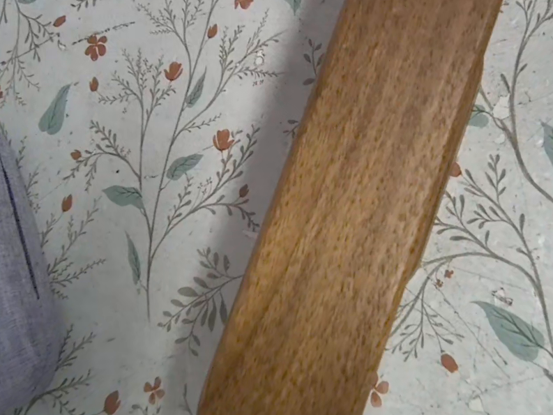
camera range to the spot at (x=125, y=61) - 0.282 m.
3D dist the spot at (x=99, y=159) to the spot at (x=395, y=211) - 0.191 m.
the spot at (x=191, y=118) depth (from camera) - 0.259 m.
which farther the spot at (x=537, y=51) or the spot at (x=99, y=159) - The spot at (x=99, y=159).
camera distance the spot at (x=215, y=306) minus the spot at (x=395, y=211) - 0.092 m.
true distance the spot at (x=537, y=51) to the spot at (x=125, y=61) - 0.219 m.
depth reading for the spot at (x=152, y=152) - 0.266 m.
